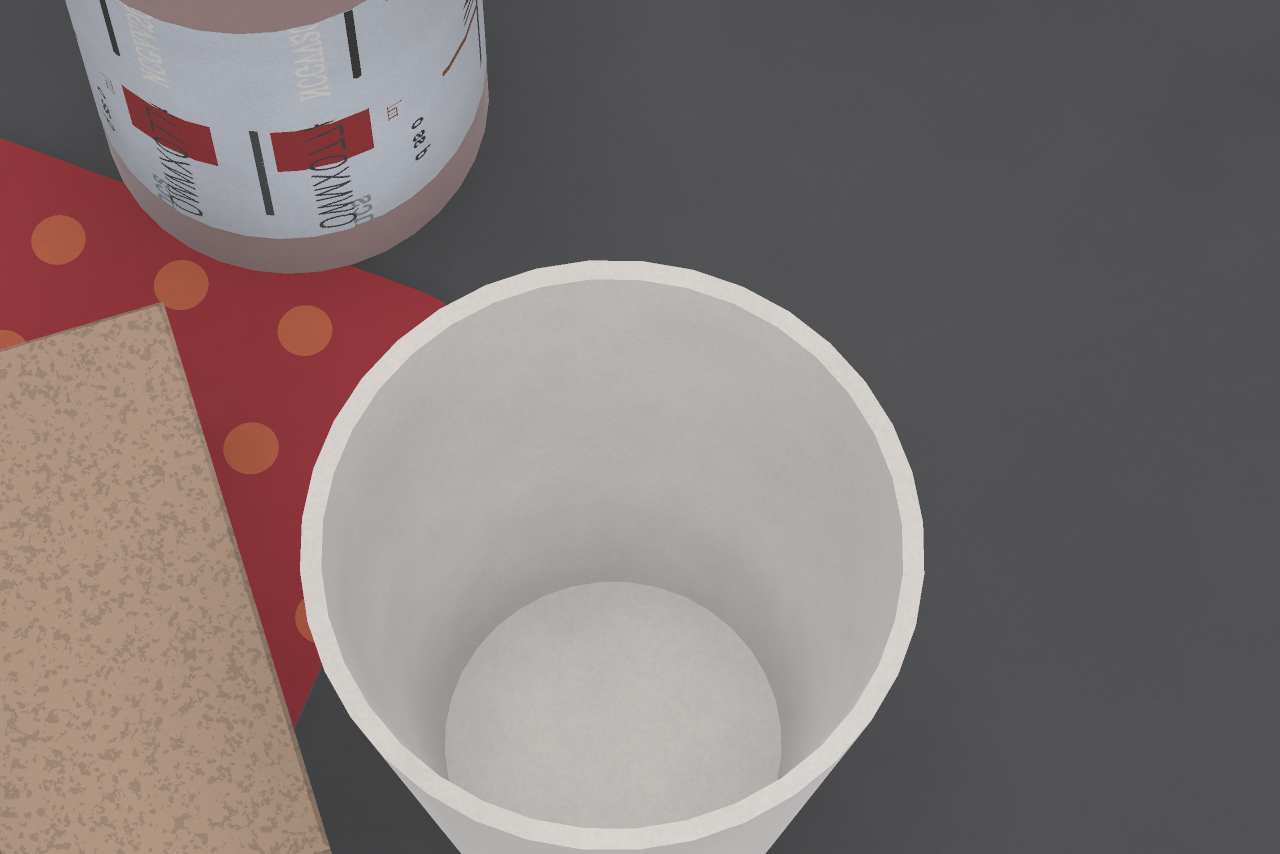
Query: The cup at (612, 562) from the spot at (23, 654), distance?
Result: About 103 millimetres.
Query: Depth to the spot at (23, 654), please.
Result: The camera is 573 millimetres from the spot at (23, 654).
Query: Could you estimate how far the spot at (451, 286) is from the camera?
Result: The depth is 654 millimetres.
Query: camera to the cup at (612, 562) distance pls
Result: Looks like 624 millimetres.
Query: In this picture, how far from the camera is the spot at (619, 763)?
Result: Estimated at 619 millimetres.
